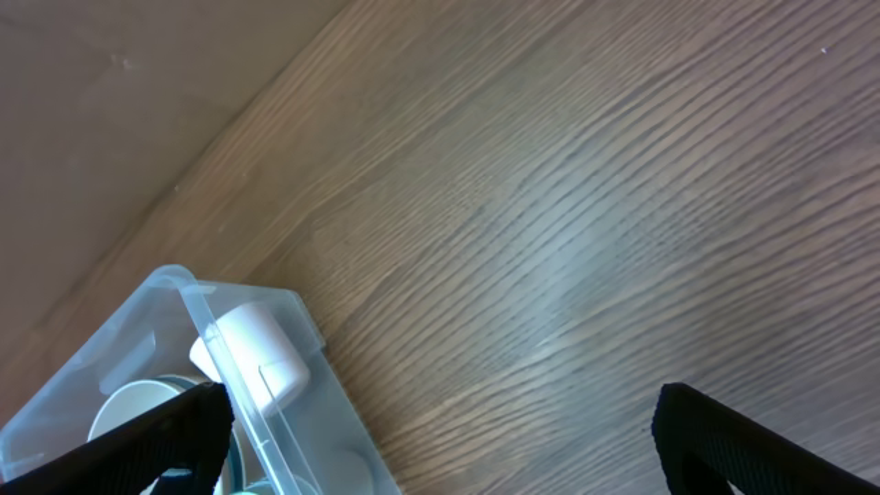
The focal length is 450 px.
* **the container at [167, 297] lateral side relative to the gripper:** left
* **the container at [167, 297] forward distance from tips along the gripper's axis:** 22.9 cm
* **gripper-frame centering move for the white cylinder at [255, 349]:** 15.1 cm to the left / 15.9 cm down
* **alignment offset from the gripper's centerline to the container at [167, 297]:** 21.5 cm to the left / 11.2 cm down
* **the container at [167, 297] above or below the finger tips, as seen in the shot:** above
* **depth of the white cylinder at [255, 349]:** 36.7 cm
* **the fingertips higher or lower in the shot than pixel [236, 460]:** higher
